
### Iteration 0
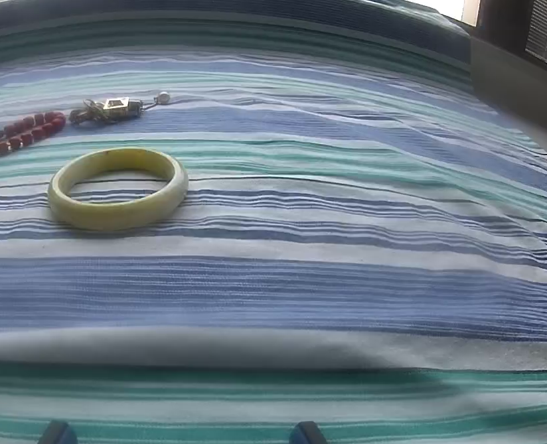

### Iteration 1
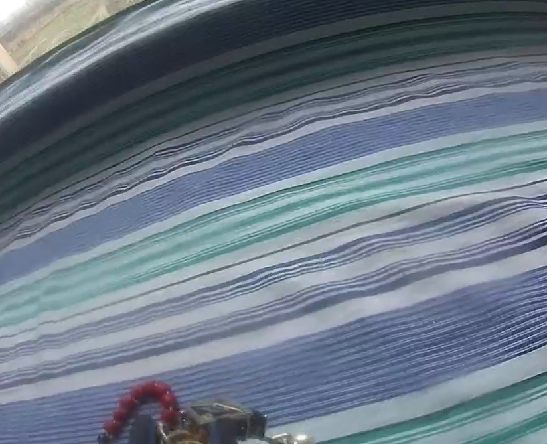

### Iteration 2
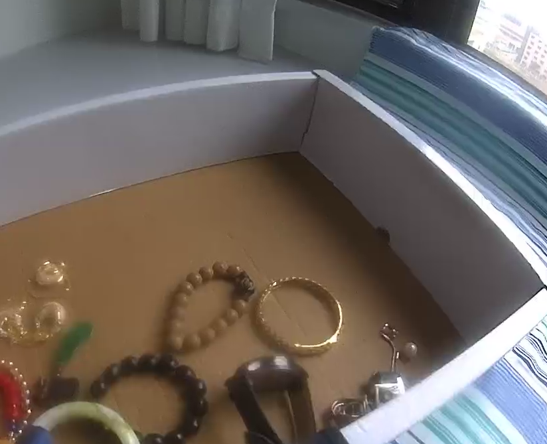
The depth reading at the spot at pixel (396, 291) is 34.0 cm.
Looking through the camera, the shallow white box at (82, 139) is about 30.9 cm away.
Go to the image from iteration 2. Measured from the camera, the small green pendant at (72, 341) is 24.7 cm away.
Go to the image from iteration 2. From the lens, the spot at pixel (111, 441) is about 20.6 cm away.
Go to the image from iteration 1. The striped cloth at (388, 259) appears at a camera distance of 27.3 cm.
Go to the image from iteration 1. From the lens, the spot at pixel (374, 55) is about 44.3 cm away.
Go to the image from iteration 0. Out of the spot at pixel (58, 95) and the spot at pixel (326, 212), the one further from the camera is the spot at pixel (58, 95).
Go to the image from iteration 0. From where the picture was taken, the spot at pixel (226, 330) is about 13.7 cm away.
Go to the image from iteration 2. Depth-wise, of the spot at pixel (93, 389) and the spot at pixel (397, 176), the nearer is the spot at pixel (93, 389).
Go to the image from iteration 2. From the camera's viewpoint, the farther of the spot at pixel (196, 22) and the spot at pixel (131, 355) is the spot at pixel (196, 22).
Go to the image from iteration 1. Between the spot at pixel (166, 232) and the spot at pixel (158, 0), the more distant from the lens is the spot at pixel (158, 0).
